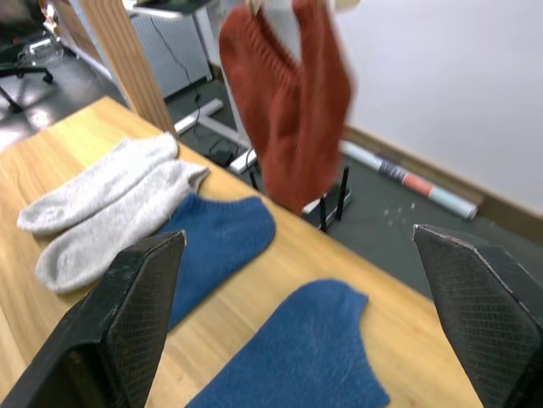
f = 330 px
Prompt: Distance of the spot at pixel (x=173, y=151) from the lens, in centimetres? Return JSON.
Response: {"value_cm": 41.7}

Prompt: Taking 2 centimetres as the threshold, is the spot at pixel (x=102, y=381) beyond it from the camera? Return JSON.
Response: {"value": true}

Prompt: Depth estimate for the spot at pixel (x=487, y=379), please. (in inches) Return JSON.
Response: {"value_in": 2.7}

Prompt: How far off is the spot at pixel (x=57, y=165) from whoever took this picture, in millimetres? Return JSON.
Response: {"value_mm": 452}

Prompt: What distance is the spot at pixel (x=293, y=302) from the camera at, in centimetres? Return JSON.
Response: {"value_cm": 26.2}

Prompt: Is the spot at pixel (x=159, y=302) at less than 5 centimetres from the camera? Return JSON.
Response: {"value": false}

